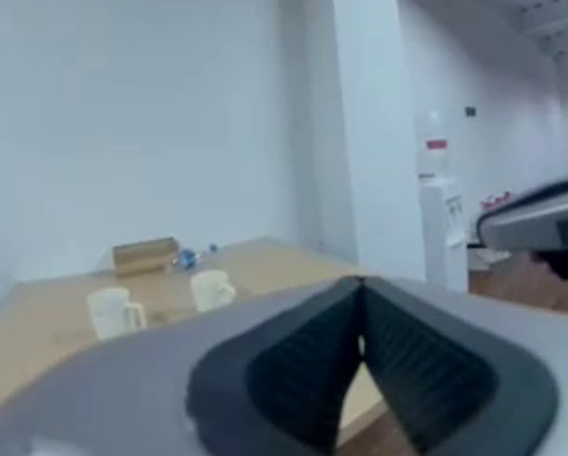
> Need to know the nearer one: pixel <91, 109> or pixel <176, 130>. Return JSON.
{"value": "pixel <91, 109>"}
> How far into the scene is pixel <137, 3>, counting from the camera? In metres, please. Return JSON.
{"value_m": 0.941}
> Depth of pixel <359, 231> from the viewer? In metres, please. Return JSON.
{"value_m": 1.361}
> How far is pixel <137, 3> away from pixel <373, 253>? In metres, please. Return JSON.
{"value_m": 1.487}
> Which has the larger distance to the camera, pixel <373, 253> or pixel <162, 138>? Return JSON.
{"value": "pixel <373, 253>"}
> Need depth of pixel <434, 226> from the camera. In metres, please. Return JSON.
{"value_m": 1.711}
